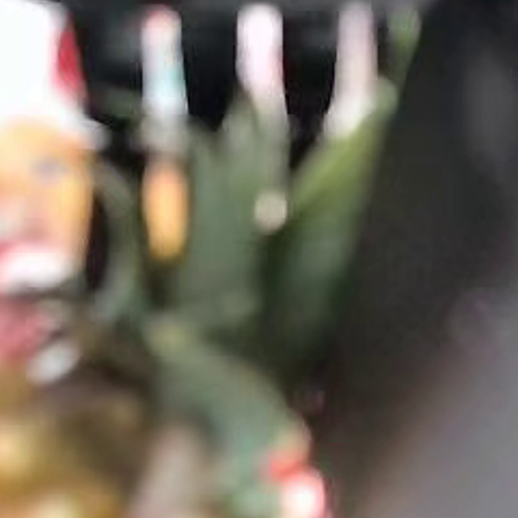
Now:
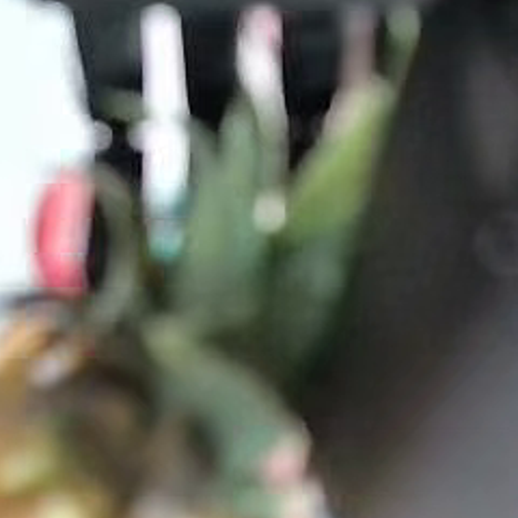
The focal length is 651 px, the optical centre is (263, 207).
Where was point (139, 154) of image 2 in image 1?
moved
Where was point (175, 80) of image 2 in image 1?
moved
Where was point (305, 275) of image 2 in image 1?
moved
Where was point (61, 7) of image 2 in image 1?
on the gripper
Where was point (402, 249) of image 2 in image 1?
on the gripper
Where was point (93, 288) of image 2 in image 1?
on the gripper
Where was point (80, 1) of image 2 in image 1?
on the gripper
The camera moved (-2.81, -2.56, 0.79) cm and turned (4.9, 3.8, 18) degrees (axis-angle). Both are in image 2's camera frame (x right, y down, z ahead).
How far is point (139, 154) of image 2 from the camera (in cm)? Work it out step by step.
Match in image 1: it moved, so can't triangulate
Estimated depth ~ 10.8 cm
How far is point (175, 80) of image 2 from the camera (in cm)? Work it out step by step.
Match in image 1: it moved, so can't triangulate
Estimated depth ~ 10.8 cm
